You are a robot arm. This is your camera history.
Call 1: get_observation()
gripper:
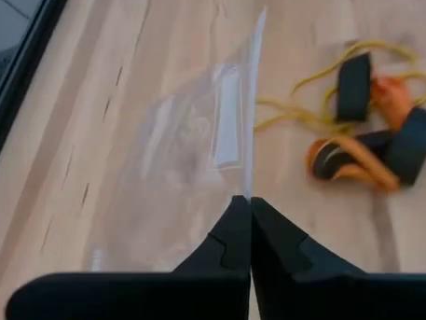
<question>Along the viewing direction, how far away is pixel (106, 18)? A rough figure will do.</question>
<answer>38 cm</answer>
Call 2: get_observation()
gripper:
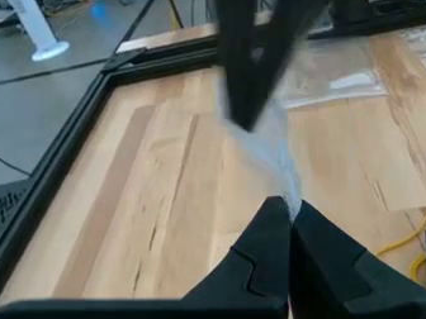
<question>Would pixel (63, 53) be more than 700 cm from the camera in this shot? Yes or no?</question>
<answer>no</answer>
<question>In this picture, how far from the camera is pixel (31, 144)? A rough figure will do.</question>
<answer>219 cm</answer>
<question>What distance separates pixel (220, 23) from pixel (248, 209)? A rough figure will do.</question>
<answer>24 cm</answer>
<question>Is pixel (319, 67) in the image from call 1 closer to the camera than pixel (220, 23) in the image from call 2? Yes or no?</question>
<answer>no</answer>
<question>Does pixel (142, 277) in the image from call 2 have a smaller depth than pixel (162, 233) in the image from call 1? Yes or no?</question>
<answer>no</answer>
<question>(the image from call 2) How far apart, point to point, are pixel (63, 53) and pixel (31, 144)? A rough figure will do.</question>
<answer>128 cm</answer>
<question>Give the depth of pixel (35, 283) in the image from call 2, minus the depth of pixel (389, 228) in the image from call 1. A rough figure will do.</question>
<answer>19 cm</answer>
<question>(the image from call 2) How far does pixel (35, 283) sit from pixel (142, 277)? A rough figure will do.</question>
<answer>10 cm</answer>
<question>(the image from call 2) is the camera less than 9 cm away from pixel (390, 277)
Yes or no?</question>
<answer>yes</answer>
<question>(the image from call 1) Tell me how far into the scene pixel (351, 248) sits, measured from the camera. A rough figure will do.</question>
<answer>18 cm</answer>
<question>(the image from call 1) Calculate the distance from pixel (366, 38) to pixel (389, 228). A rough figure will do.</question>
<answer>15 cm</answer>
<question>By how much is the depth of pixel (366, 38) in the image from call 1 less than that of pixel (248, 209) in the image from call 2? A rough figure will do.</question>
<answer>12 cm</answer>
